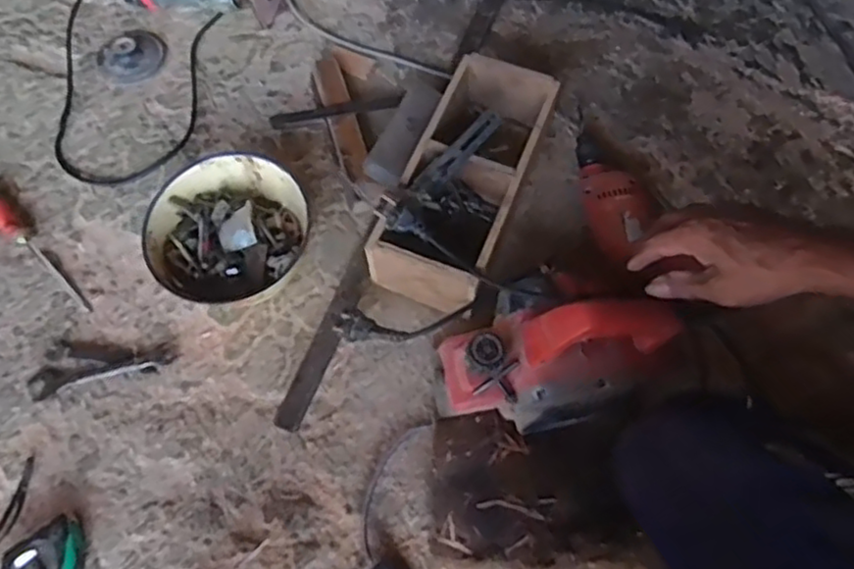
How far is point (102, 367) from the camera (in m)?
0.77
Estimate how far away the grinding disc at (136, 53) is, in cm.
97.9
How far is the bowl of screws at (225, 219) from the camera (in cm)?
80.4
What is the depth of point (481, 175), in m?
0.77
